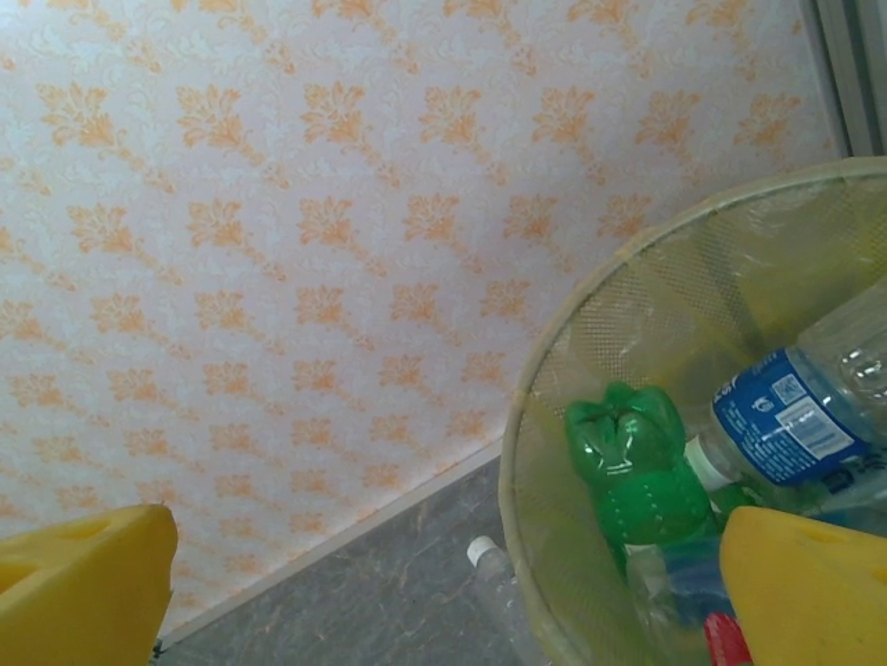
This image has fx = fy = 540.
The arm's lateral step to align the jaws with the bin at pixel [555, 361] is 2.4 inches to the right.
In the left-right direction, the blue-labelled bottle at pixel [783, 418] is displaced from the claw by 6.5 inches to the right.
The lateral shift required before the jaws line up with the green bottle at pixel [631, 473] is 3.6 inches to the right.
In this image, the depth of the blue-labelled bottle at pixel [783, 418] is roughly 10.5 inches.
For the fingertips to be even with the bin at pixel [555, 361], the arm must advance 8.0 inches.
